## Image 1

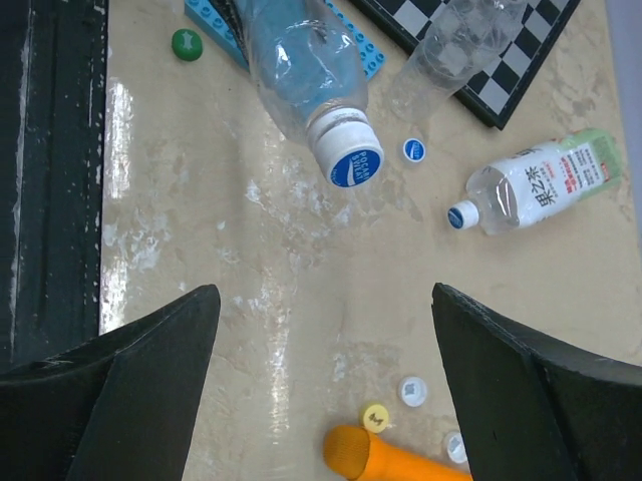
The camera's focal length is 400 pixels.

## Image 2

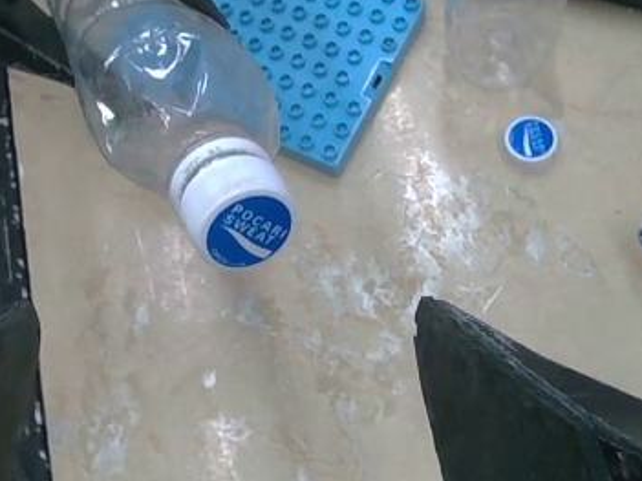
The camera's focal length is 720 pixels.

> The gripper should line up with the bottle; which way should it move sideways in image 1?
Right
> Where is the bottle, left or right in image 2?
Left
